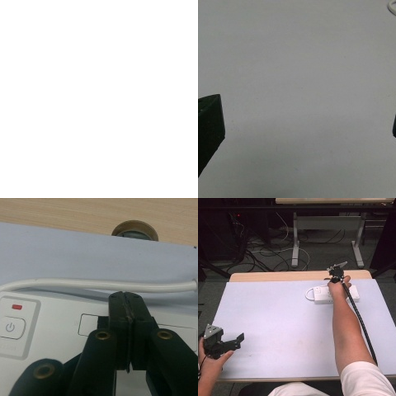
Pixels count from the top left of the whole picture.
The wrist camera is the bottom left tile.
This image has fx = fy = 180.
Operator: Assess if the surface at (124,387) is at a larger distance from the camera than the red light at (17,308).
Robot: no
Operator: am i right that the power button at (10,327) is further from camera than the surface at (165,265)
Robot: no
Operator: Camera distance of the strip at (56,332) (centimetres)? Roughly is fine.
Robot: approx. 12 cm
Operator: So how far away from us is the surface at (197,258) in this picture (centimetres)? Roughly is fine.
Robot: approx. 15 cm
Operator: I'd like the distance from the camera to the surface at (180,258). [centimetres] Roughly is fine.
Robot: approx. 15 cm
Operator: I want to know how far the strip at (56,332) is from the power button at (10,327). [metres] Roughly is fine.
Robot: approx. 0.03 m
